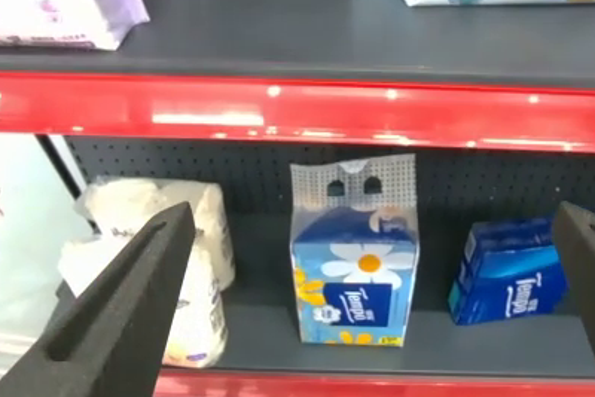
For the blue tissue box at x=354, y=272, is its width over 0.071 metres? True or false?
True.
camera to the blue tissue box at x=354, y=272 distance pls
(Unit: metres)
Roughly 0.531 metres.
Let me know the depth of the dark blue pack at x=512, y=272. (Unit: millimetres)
Roughly 583 millimetres.
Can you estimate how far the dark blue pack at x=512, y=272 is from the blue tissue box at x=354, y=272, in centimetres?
Roughly 19.6 centimetres.
